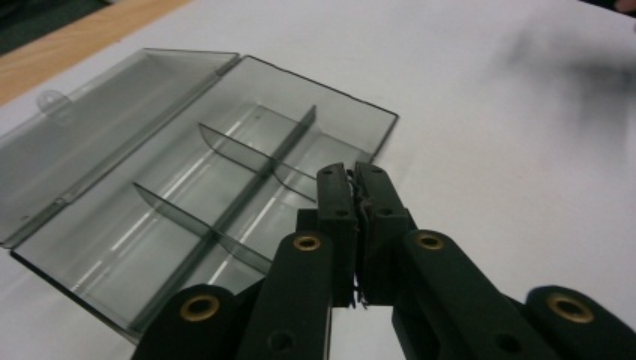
Operator: Is the spot at [320, 36] less than 54 cm from the camera? Return a boolean.
Robot: True
Operator: Who's closer to the camera, the spot at [564, 56] or the spot at [45, 117]?
Robot: The spot at [45, 117].
Operator: What's the camera depth reading for the spot at [369, 147] (cm)?
Robot: Roughly 25.1 cm.
Operator: What distance separates the spot at [369, 147] from the spot at [65, 263] (cm)?
Robot: Roughly 21.0 cm.
